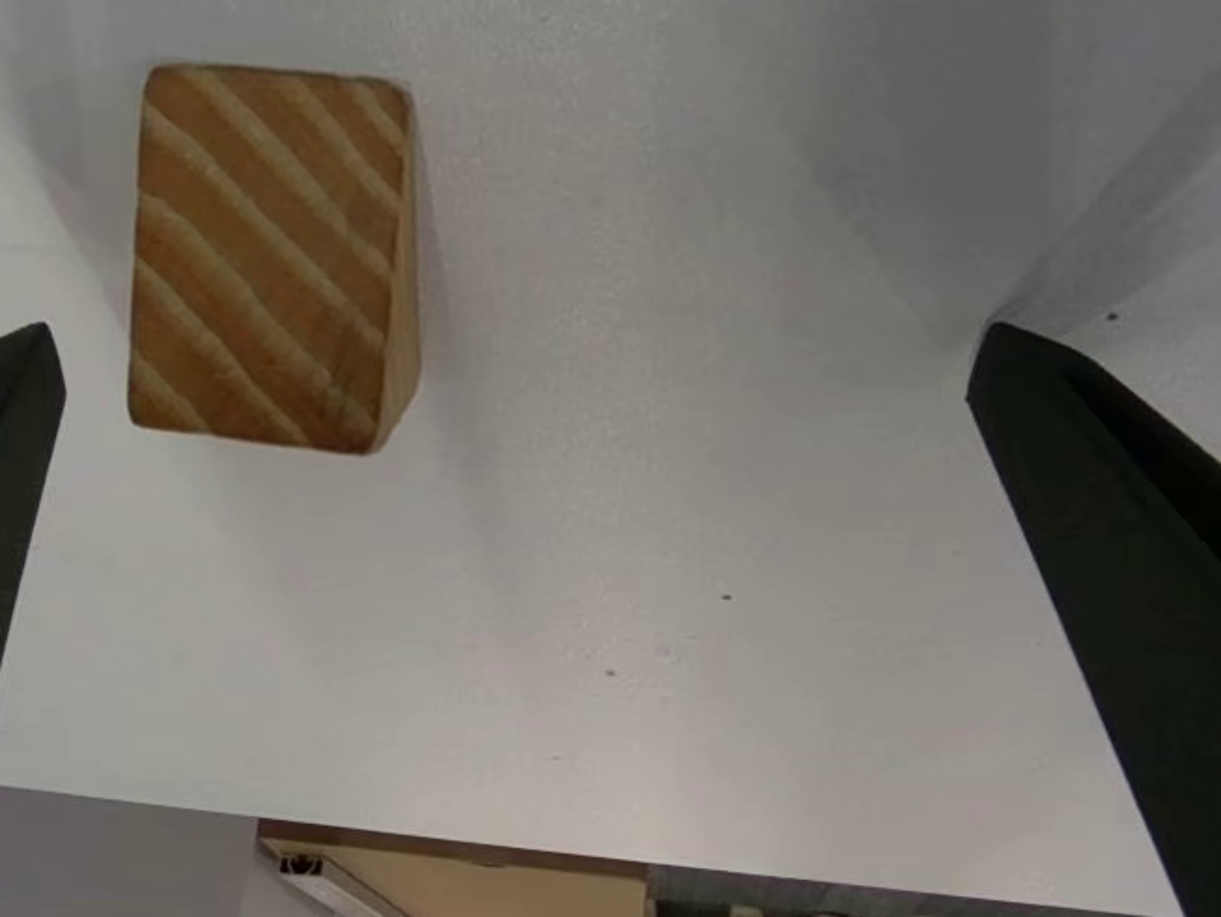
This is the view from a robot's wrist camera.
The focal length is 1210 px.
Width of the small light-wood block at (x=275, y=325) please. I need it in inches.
1.1 in
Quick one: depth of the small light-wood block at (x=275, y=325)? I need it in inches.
4.6 in
